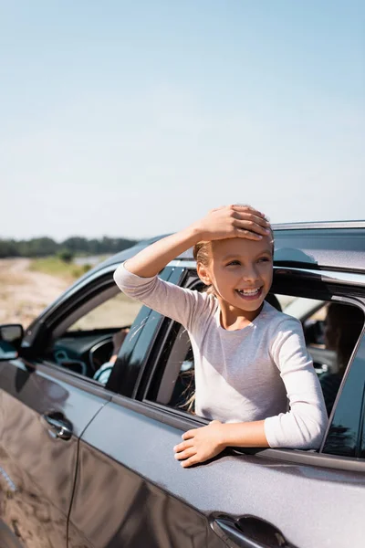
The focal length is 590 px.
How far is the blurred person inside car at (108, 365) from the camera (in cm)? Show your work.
Endpoints: (125, 328), (101, 384)
Physical size ≈ 30.7 cm
Apparent size = √((125 − 101)² + (384 − 328)²) = 61 px
Depth = focal length × physical size / apparent size = 590 × 30.7 / 61 = 296.9 cm
